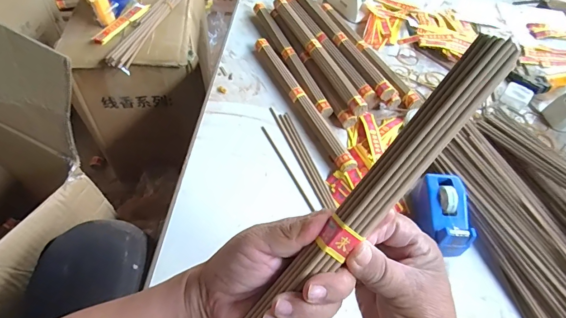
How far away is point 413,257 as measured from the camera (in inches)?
9.41

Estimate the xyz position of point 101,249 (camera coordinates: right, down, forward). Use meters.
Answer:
(-0.202, 0.101, 0.396)

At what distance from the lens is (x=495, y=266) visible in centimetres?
45.4

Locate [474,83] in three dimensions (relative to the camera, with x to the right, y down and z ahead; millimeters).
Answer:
(106, -42, 197)

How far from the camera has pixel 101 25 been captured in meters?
0.720

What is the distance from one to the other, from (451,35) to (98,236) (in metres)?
0.737

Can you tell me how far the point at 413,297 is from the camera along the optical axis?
8.66 inches

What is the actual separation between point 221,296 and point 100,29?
675mm

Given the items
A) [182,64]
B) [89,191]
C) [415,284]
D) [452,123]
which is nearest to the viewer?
[452,123]

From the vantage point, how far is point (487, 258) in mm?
460

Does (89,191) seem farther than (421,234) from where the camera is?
Yes

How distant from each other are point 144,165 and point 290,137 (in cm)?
48.9

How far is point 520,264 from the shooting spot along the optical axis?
0.448 m

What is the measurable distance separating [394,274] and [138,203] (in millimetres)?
720

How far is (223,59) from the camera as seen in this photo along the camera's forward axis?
0.661m

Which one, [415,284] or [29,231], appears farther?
[29,231]

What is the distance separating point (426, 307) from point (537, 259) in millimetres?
322

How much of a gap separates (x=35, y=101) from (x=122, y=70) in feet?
0.785

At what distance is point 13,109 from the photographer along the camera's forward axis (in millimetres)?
508

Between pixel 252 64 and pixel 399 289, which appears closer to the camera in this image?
pixel 399 289

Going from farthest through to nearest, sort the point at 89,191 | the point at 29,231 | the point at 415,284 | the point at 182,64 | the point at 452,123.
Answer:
the point at 182,64, the point at 89,191, the point at 29,231, the point at 415,284, the point at 452,123

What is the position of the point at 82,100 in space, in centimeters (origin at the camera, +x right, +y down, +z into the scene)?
(-42.1, -12.2, 74.5)

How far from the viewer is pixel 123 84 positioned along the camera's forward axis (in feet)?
2.376
